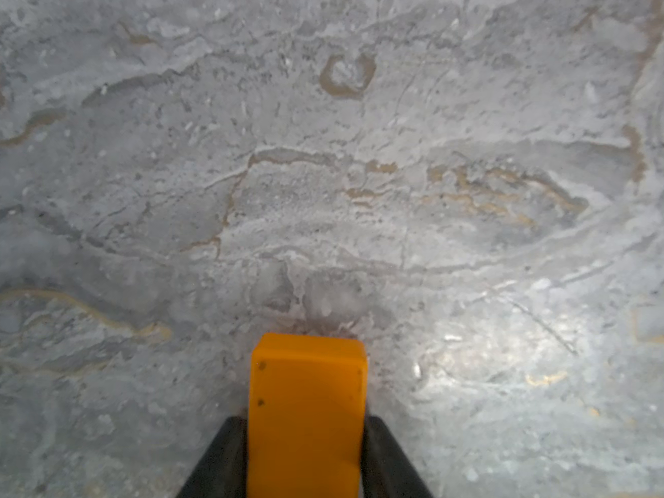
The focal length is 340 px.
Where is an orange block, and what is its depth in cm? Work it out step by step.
Pixel: (307, 385)
Edges: (247, 448), (359, 454)
Apparent size = sqrt((359 - 247)^2 + (454 - 448)^2) = 112 px
True size: about 2.7 cm
Depth = focal length * true size / apparent size = 340 * 2.7 / 112 = 8.2 cm
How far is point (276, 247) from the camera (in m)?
0.096
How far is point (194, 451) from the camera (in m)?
0.103
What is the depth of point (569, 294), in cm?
9.1
